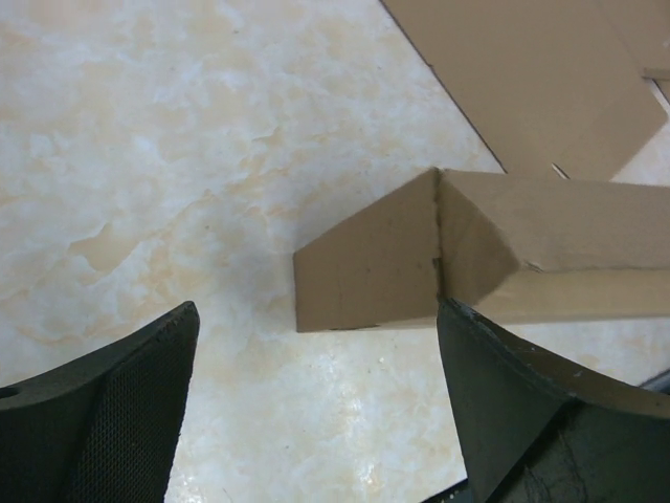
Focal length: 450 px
Input: Which is at a greater distance from the camera, point x=441, y=96 or point x=53, y=344? Tell me briefly.
Output: It's point x=441, y=96.
Input: what depth is point x=593, y=275 at
Round it. Tell me briefly.
Output: It's 16 cm away.
Input: Depth to point x=70, y=208, please. Round it. Tell me briefly.
Output: Its depth is about 29 cm.
Input: Which is closest to the camera between point x=657, y=267 and point x=440, y=150? Tell me briefly.
Output: Closer: point x=657, y=267
Input: In this picture, how far from the camera is point x=101, y=79? Round it. Tell me briefly.
Output: It's roughly 31 cm from the lens.
